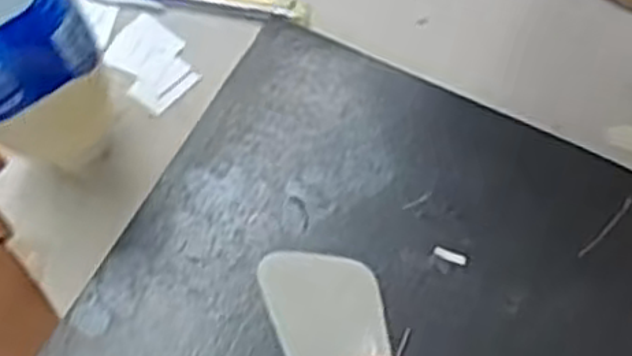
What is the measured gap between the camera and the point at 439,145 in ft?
1.548

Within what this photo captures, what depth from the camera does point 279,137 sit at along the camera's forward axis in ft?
1.566

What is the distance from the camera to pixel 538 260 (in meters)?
0.448

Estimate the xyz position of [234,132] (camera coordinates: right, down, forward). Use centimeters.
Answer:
(-4.2, -2.3, 48.0)

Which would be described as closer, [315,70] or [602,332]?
[602,332]

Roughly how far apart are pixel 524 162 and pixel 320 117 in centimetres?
10.5

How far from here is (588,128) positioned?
493 mm

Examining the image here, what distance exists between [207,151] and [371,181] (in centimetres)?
8.5

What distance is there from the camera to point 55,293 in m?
0.473

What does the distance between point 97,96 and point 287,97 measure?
0.319 feet

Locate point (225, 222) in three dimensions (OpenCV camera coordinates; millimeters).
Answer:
(-45, 22, 459)

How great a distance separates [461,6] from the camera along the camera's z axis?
52.9 cm

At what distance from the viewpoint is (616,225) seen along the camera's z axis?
45.3 centimetres

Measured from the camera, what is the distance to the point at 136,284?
44.8 cm

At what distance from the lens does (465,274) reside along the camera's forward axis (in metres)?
0.445

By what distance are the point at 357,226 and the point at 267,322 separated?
64mm

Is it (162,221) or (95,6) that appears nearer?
(162,221)

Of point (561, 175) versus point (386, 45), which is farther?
point (386, 45)

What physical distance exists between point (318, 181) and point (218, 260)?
0.209 ft

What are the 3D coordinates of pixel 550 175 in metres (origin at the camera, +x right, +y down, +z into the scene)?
(0.117, -0.001, 0.465)

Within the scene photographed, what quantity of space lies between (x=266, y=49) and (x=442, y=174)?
4.62 inches
